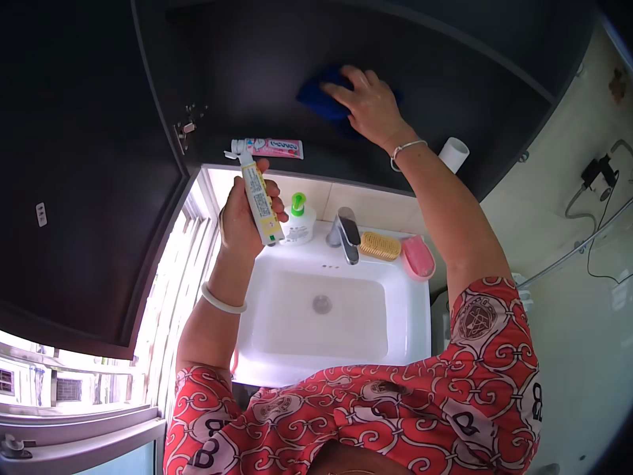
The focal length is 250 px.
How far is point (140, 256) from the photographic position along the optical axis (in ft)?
0.98

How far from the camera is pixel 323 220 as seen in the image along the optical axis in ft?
2.38

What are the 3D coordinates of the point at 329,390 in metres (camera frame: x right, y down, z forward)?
(0.023, 0.221, 0.303)

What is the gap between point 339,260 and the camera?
2.340 ft

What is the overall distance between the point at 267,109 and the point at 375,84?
0.21m

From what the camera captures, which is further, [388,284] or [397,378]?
[388,284]

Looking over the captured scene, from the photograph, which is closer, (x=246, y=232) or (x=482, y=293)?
(x=482, y=293)

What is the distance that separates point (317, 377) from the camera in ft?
1.54

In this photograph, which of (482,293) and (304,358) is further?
(304,358)

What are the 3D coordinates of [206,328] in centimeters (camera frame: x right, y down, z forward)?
(-15.0, 12.8, 29.6)

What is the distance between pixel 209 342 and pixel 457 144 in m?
0.54

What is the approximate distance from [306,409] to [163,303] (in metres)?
0.55

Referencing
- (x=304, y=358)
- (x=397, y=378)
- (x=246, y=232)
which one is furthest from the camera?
(x=304, y=358)

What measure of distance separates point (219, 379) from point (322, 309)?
0.46m

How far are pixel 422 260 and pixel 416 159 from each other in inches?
17.15

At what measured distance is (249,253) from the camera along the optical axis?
1.088ft

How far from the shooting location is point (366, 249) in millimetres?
669

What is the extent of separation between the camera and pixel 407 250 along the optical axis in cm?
68.4

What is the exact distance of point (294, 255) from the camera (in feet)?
2.26

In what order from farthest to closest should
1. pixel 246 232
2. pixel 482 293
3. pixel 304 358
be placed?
pixel 304 358 > pixel 246 232 > pixel 482 293

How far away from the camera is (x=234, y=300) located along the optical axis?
337 mm

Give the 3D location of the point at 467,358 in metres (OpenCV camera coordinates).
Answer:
(0.162, 0.127, 0.200)

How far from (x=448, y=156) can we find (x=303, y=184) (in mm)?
367
